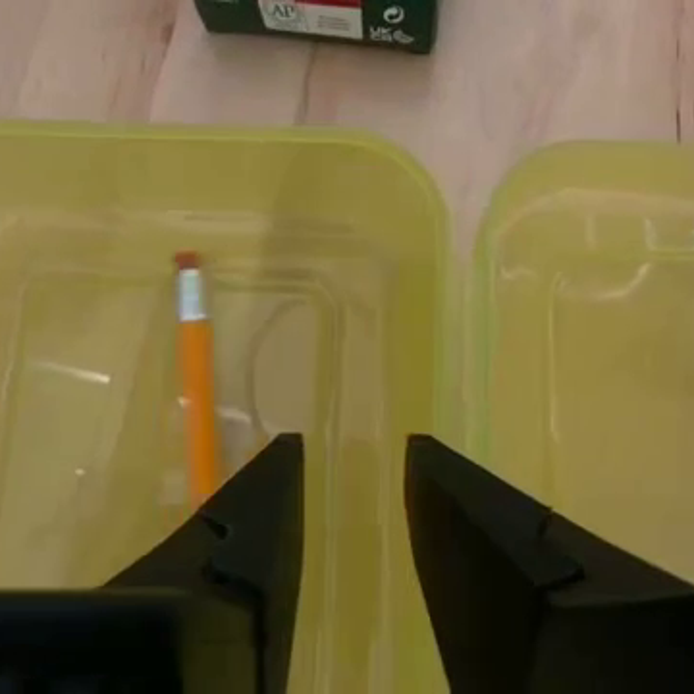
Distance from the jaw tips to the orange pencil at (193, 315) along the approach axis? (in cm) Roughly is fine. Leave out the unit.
7

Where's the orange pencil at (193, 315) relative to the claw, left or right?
left

